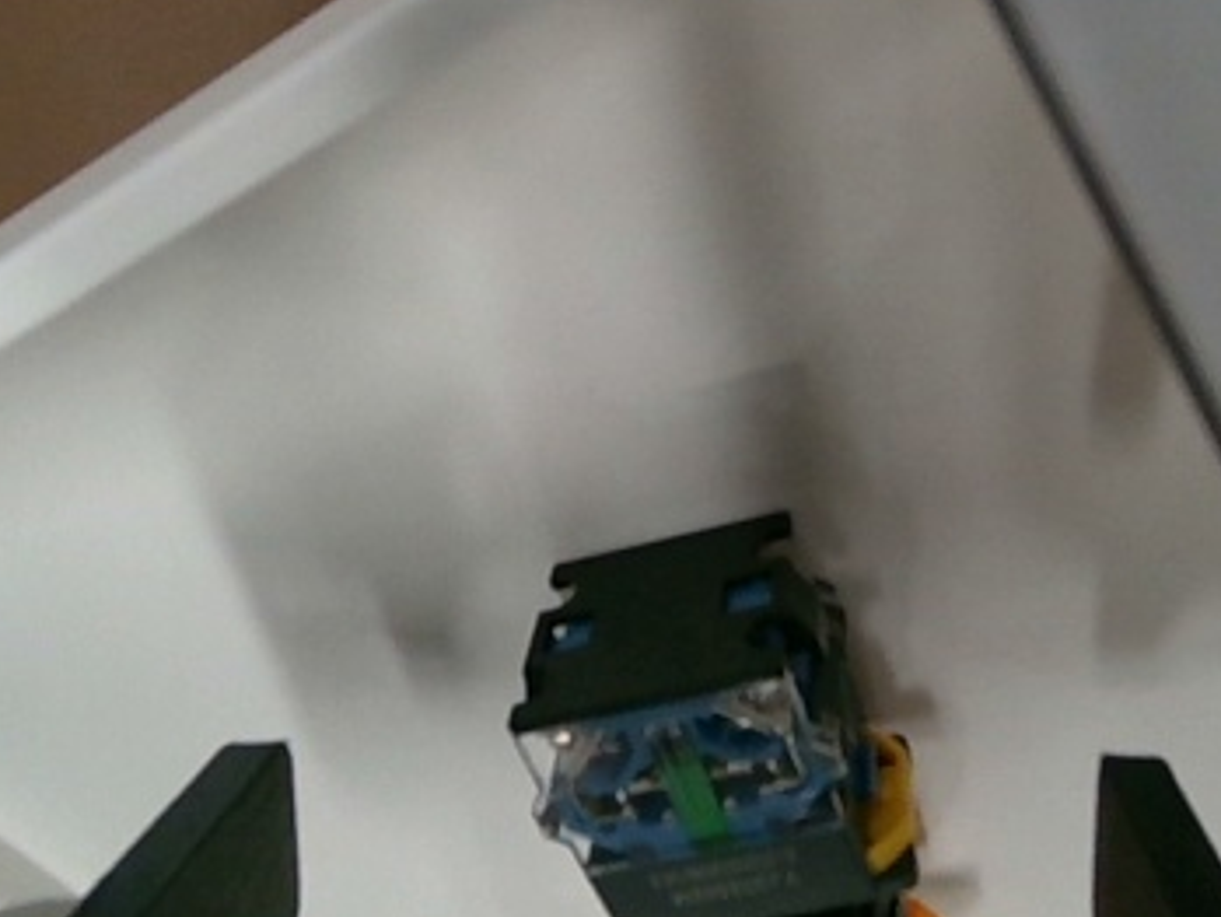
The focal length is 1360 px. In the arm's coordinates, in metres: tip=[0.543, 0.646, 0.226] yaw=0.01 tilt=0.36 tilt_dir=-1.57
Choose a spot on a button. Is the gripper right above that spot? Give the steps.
Button: pixel (715, 792)
Going straight down, the gripper lands at: (703, 782)
Offset right in the picture ≈ 0.001 m
Offset up in the picture ≈ 0.006 m
Picture right, in the arm's axes = (cos(yaw), sin(yaw)) = (cos(0.01), sin(0.01)) = (1.000, 0.010)
Picture up, in the arm's axes = (-sin(yaw), cos(yaw)) = (-0.010, 1.000)
Move = offset right * picture right + offset up * picture up = 0.001 * (1.000, 0.010) + 0.006 * (-0.010, 1.000) = (0.001, 0.006) m
Goal = tip + move = (0.543, 0.646) + (0.001, 0.006) = (0.544, 0.652) m
Length of the move = sqrt(0.001^2 + 0.006^2) = 0.006 m
Lined up (within 0.02 m)? 0.006 < 0.02, so yes
